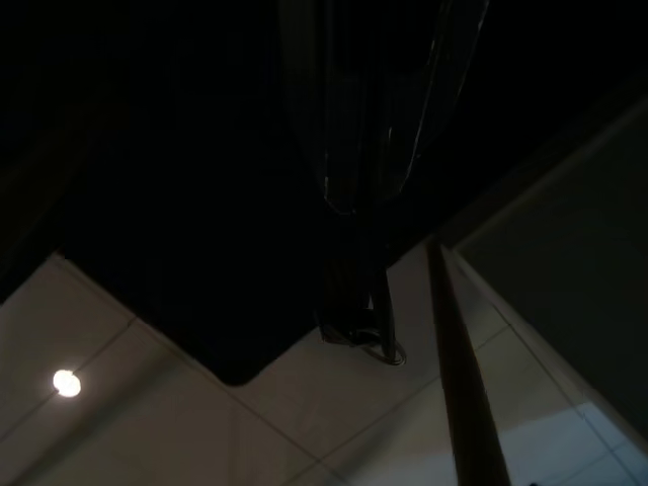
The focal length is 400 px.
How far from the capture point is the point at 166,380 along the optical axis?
86.5 cm

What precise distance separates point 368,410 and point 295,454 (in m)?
0.220

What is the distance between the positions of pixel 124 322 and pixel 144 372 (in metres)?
0.128

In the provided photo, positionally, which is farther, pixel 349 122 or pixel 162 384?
pixel 162 384

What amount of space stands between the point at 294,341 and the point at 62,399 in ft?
1.719

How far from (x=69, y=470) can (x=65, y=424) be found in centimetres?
14.5

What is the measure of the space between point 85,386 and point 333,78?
994 millimetres

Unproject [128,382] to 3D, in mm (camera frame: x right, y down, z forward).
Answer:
(-422, 281, 859)

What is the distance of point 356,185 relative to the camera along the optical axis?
86 millimetres

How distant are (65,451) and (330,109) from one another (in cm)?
114.9

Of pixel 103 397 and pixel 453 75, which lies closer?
pixel 453 75

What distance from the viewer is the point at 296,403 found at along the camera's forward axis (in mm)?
923

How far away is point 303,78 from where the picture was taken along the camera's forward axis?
67 millimetres

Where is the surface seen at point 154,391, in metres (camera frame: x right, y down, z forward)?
(-0.371, 0.305, 0.874)

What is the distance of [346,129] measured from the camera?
0.072 metres

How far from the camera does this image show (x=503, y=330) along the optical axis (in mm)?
867

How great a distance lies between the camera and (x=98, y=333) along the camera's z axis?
2.646ft

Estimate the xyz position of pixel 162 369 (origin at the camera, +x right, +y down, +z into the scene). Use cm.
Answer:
(-34.4, 24.9, 85.2)

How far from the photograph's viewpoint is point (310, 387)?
90.3 cm

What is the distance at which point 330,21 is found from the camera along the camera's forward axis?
0.058 meters

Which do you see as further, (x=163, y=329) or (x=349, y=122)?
(x=163, y=329)
